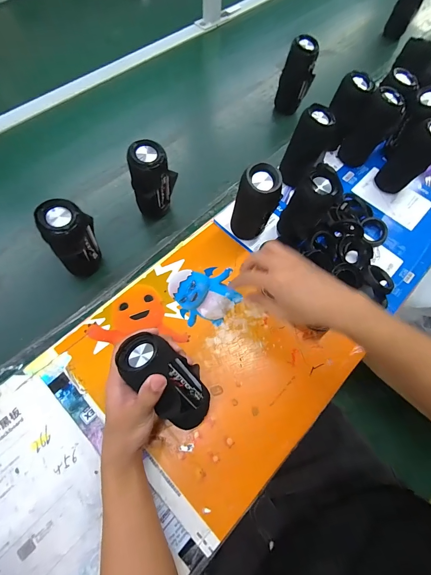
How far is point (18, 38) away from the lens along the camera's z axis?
102.3 cm

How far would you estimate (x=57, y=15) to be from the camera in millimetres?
1032

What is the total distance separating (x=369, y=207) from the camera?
1.968 feet

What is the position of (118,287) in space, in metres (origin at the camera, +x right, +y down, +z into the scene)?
(-0.173, -0.001, 0.521)

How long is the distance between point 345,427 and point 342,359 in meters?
0.132

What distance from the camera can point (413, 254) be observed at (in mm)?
576

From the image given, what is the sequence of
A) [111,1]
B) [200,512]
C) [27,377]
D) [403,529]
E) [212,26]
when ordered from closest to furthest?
[403,529]
[200,512]
[27,377]
[212,26]
[111,1]

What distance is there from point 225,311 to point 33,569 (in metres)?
0.422

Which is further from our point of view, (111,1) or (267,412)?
(111,1)

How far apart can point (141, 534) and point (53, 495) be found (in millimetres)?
149

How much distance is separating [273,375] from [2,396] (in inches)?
16.52

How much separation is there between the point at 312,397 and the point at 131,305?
1.105 feet

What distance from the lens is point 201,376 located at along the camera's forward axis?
464mm

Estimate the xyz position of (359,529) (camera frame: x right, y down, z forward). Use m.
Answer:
(0.181, 0.304, 0.364)

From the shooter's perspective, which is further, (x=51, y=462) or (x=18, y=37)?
(x=18, y=37)

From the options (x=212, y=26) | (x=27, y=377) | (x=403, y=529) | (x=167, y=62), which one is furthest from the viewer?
(x=212, y=26)

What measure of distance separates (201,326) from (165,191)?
0.877 feet

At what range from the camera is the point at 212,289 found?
0.527 meters

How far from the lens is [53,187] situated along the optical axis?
2.462 feet

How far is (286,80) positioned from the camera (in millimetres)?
686

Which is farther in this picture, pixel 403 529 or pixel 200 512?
pixel 200 512

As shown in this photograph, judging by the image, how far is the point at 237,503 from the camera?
1.329ft

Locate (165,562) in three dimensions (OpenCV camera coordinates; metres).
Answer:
(-0.058, 0.320, 0.338)
